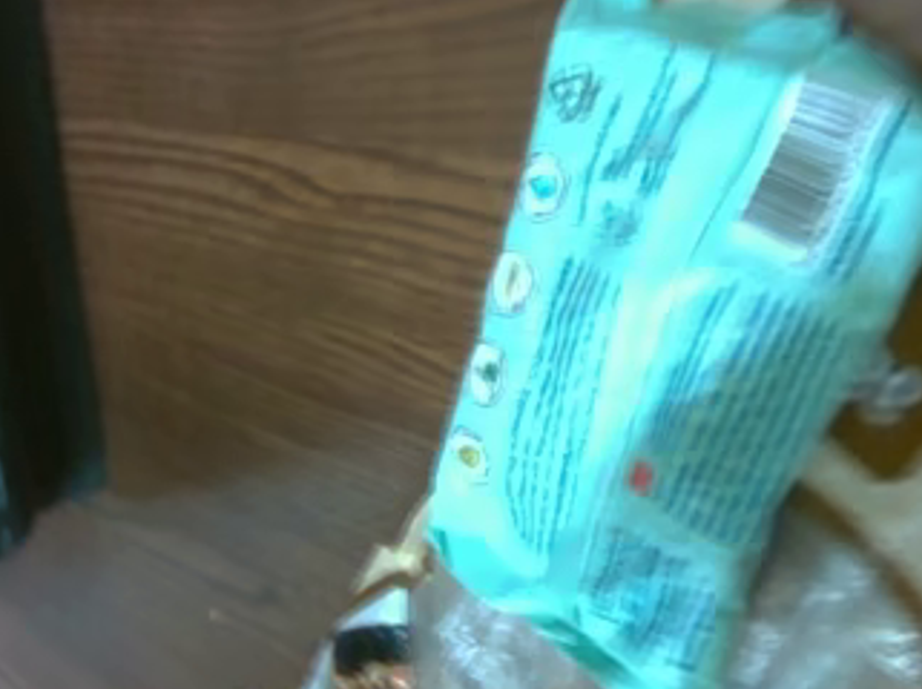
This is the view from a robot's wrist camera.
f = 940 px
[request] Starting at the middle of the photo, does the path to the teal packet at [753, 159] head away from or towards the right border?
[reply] towards
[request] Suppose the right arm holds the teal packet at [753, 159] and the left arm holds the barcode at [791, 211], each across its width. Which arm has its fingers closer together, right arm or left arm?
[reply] left arm
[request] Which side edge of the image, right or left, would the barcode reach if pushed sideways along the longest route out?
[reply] left
